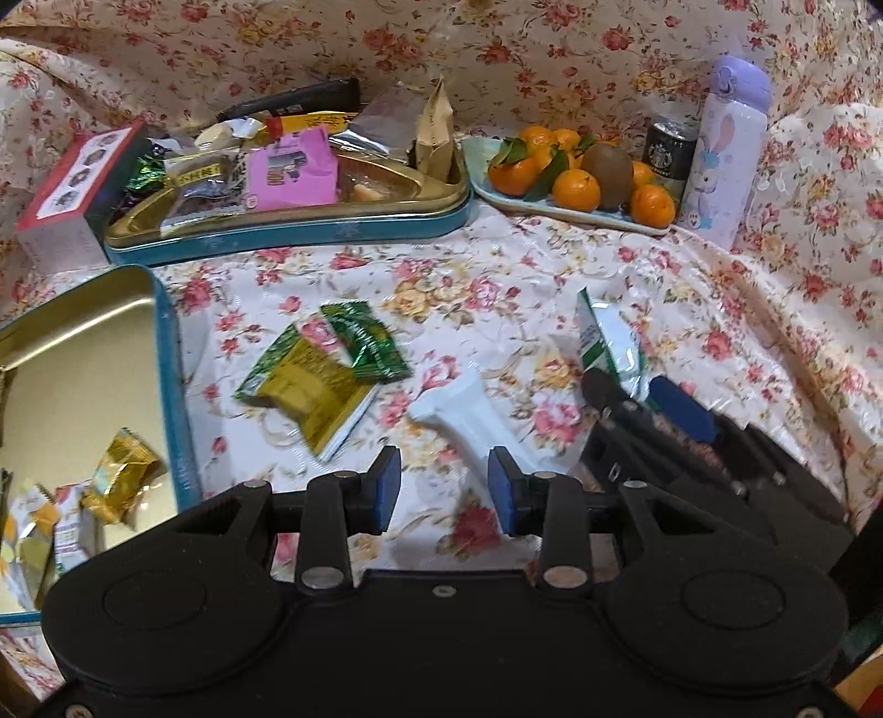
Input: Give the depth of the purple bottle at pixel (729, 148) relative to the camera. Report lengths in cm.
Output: The z-distance from the camera to the purple bottle at pixel (729, 148) is 26.2 cm.
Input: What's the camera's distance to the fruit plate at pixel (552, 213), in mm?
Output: From the viewpoint of this photo, the fruit plate at pixel (552, 213) is 302 mm away.
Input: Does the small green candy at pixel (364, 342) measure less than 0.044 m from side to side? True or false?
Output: true
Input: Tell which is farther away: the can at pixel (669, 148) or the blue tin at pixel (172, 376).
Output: Of the can at pixel (669, 148) and the blue tin at pixel (172, 376), the more remote from the camera is the can.
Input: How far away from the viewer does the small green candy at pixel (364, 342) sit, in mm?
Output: The small green candy at pixel (364, 342) sits 211 mm from the camera.
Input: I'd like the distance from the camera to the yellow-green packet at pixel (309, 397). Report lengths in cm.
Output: The camera is separated from the yellow-green packet at pixel (309, 397) by 18.9 cm.
